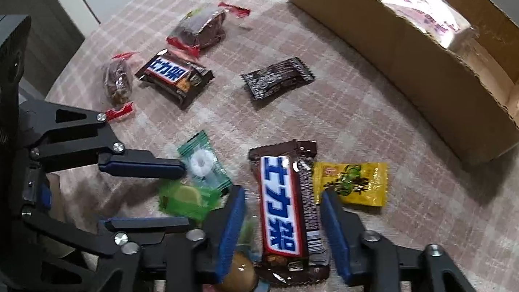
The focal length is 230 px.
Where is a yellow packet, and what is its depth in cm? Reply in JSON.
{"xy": [361, 184], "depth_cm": 12.5}
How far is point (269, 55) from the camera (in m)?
0.19
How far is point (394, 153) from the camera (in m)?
0.14
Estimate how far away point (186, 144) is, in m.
0.15
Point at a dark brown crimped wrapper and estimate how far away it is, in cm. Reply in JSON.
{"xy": [310, 268], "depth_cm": 10.3}
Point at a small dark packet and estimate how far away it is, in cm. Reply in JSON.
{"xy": [286, 74], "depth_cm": 16.4}
